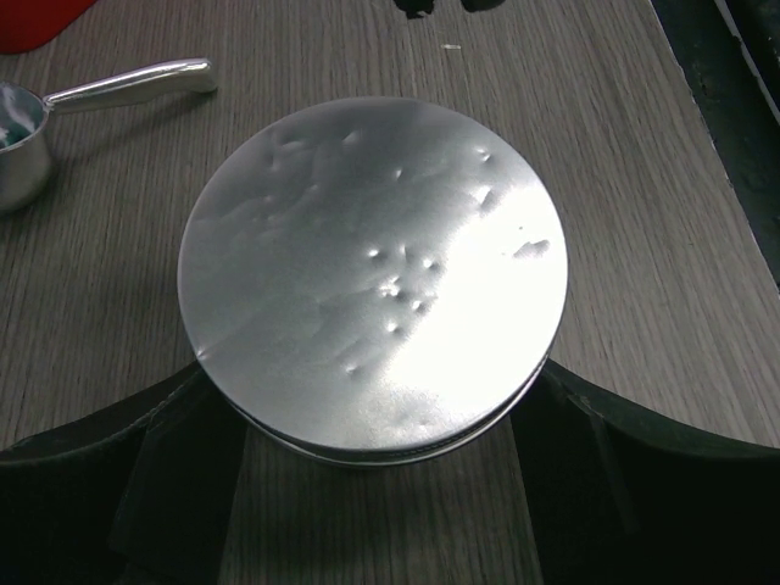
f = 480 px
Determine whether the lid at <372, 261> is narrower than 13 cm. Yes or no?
Yes.
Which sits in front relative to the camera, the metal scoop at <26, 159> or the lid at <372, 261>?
The lid.
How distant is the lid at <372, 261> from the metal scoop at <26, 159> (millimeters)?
Approx. 149 mm.
